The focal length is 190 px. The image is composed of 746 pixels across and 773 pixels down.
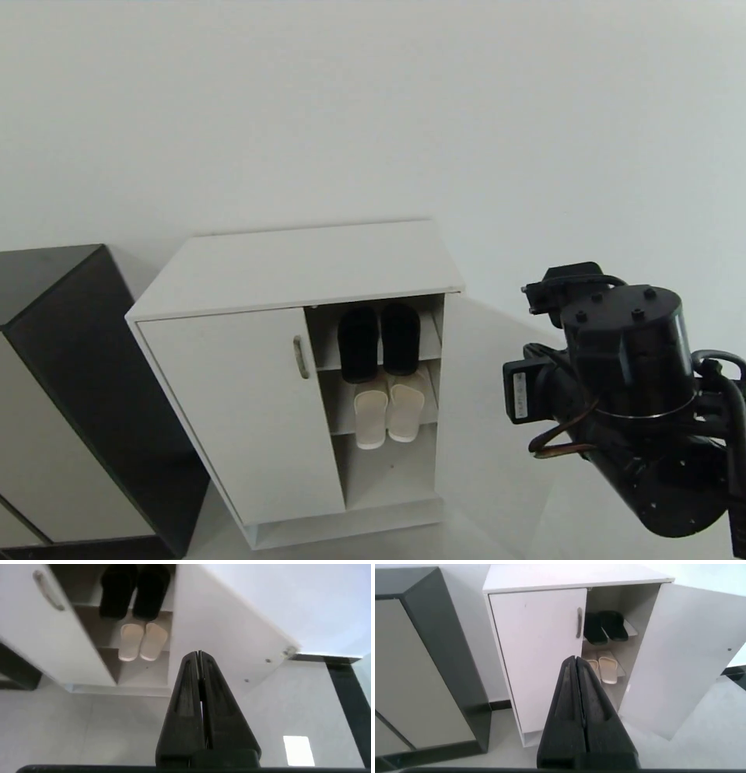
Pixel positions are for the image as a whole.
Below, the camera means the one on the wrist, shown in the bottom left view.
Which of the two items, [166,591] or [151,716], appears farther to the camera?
[151,716]

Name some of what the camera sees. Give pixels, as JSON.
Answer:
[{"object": "dark band", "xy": [348, 697]}, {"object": "floor", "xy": [87, 726]}]

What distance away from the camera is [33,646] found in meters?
0.630

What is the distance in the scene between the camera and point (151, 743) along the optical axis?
0.915 meters

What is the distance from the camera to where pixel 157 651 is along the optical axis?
29.29 inches

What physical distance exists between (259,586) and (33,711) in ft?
3.832

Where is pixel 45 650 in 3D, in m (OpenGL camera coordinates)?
(-0.483, 0.060, -0.655)

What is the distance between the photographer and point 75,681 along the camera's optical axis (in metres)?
0.907

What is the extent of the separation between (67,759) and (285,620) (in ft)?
3.863

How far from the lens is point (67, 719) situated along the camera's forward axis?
3.051 feet

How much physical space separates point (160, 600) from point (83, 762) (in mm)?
790

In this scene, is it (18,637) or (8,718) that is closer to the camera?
(18,637)

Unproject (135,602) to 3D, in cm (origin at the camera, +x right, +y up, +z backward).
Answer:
(-14.4, 19.2, -56.0)

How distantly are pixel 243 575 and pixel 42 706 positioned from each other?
42.82 inches

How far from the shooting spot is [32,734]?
2.919ft

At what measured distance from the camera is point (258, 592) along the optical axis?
0.692 metres

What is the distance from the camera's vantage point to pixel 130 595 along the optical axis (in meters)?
0.570
